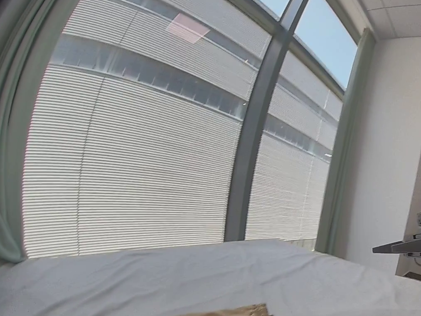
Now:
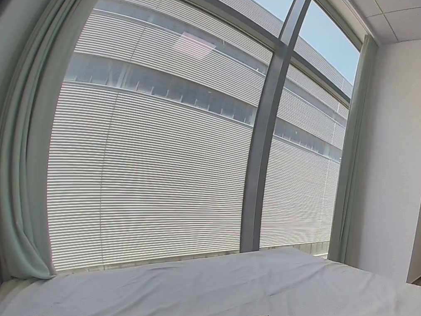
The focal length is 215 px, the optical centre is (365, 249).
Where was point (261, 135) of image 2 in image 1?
[252, 126]
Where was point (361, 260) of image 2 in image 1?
[349, 257]
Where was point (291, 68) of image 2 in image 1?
[289, 55]
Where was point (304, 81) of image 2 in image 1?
[296, 74]
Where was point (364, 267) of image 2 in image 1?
[354, 261]
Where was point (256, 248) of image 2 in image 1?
[242, 239]
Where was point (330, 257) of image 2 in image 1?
[318, 251]
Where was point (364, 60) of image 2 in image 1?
[361, 54]
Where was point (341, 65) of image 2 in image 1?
[336, 58]
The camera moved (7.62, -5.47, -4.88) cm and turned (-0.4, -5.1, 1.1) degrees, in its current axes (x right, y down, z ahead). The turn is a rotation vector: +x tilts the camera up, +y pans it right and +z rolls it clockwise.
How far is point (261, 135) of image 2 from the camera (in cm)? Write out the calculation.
Same point in image 1: (252, 126)
Lens distortion: too large to triangulate
Depth by eye: about 137.7 cm
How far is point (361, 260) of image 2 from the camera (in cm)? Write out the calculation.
Same point in image 1: (349, 257)
Lens distortion: small
Without the rotation = (349, 257) rotated by (0.4, 5.1, -1.1) degrees = (368, 256)
Disparity in x = 368 - 361 = 7 px, too small to triangulate
Depth by eye: about 240.3 cm
